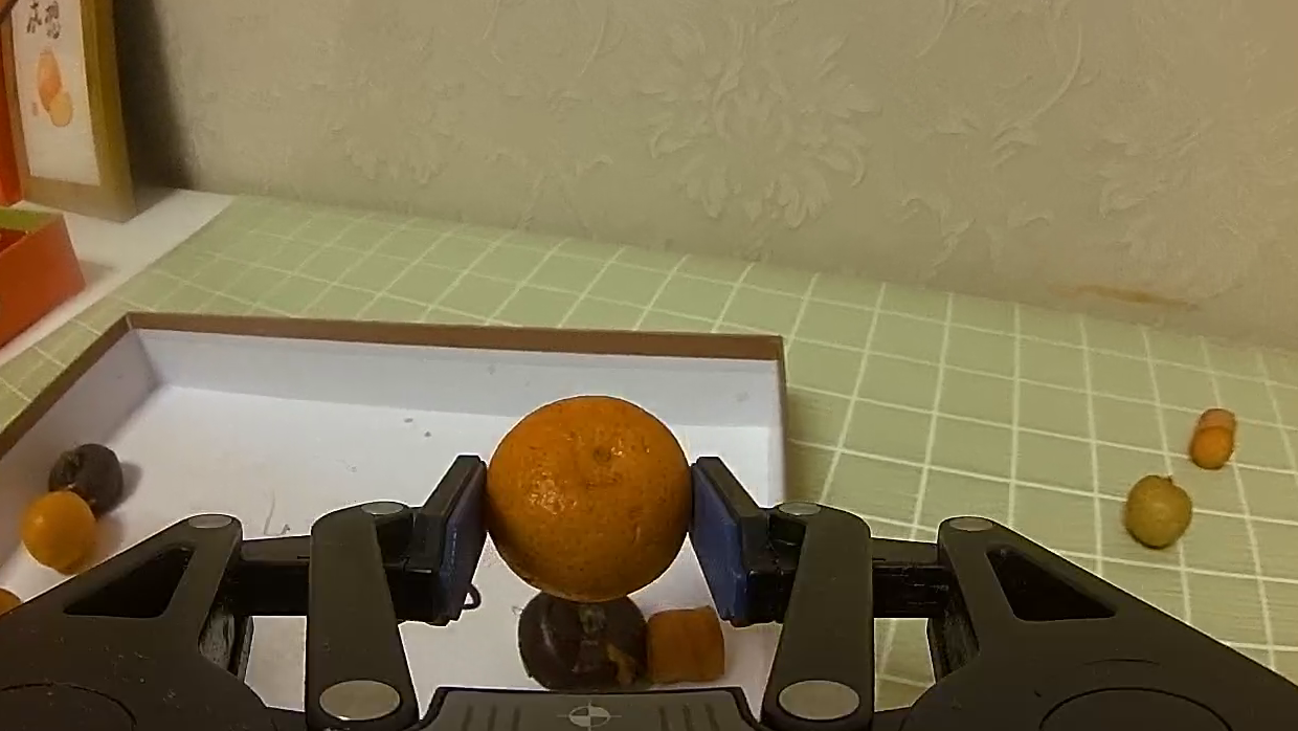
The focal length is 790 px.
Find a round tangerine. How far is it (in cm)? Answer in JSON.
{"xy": [587, 481], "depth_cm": 12.4}
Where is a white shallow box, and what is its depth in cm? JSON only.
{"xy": [273, 424], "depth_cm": 34.3}
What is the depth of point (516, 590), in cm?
25.4
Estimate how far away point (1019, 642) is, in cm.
6.0
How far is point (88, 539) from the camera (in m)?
0.262
